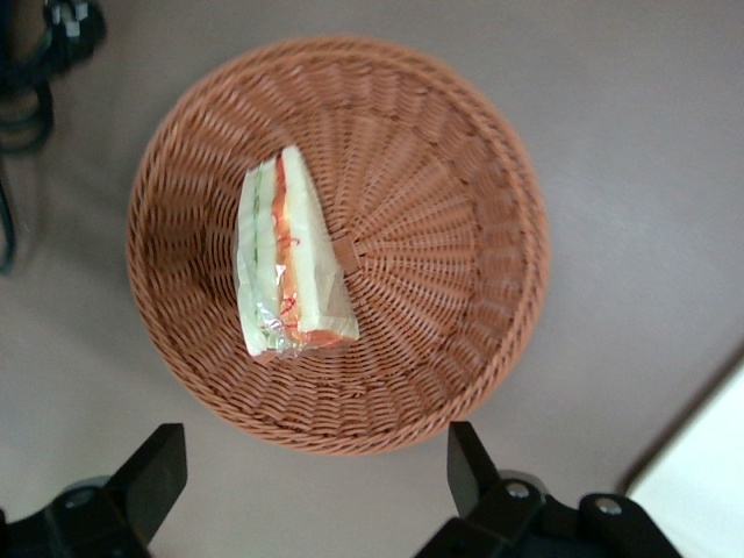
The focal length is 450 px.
Compute the position of the sandwich relative to the camera in m. Axis convention: x right, y up, z backward. (-0.050, 0.013, -0.266)
